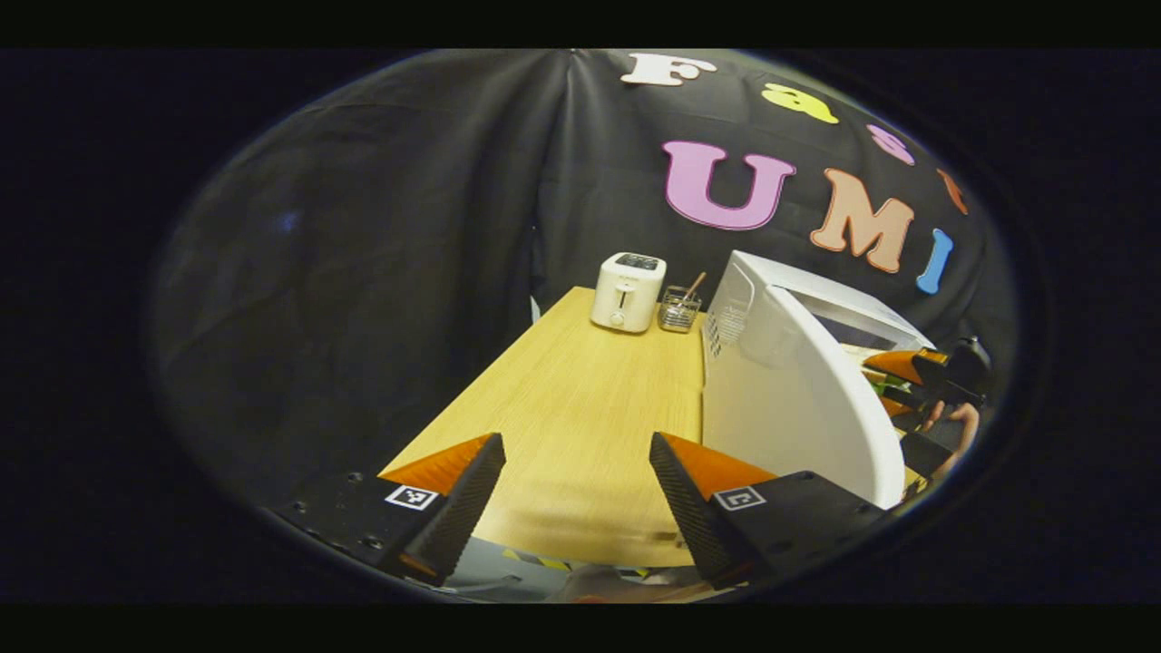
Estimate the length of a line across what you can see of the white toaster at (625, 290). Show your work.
Physical size ≈ 11.7 cm
Edge pixels: (597, 284), (656, 298)
Size in pixels = √((656 - 597)² + (298 - 284)²) = 61 px
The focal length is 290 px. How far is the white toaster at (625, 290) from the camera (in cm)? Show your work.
Distance from the camera = focal length × physical size / size in pixels = 290 × 11.7 / 61 = 55.6 cm
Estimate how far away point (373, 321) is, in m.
0.380
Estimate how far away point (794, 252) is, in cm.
55.0
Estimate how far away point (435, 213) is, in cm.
42.1
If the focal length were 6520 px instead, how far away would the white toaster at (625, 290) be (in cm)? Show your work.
Distance from the camera = focal length × physical size / size in pixels = 6520 × 11.7 / 61 = 1250.6 cm
